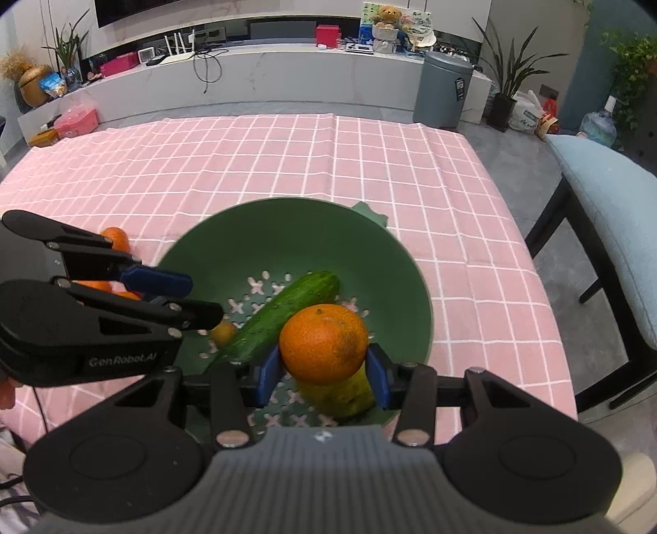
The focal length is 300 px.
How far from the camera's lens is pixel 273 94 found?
1.456 meters

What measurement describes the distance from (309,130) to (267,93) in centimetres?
125.9

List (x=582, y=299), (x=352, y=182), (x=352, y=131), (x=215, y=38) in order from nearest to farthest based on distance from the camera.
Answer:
(x=352, y=182), (x=352, y=131), (x=582, y=299), (x=215, y=38)

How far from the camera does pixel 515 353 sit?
0.251 metres

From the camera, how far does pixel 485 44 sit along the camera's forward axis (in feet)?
4.108

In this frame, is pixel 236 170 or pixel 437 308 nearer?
pixel 437 308

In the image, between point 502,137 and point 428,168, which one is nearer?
point 428,168

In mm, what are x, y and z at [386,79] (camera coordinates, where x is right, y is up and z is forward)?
(330, 1029, 1347)

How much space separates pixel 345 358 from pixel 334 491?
0.308 feet

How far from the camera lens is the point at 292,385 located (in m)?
0.231

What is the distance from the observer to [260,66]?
4.333 feet

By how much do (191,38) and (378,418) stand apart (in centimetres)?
203.3

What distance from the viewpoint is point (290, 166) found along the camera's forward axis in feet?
1.350

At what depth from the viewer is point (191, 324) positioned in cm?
15.6

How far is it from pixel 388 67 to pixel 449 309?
151.0 centimetres

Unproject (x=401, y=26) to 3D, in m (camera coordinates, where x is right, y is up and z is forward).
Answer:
(0.427, 1.369, 1.227)

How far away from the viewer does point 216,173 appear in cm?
40.0

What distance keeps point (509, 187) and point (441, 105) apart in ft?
1.668

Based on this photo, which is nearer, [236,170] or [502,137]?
[236,170]

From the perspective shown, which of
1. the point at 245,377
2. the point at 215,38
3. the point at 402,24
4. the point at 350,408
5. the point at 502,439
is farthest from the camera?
the point at 215,38

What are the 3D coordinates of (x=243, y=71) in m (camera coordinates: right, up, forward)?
(-0.425, 1.098, 1.338)

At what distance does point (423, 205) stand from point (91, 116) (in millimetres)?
2165

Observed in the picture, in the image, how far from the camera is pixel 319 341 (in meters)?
0.133
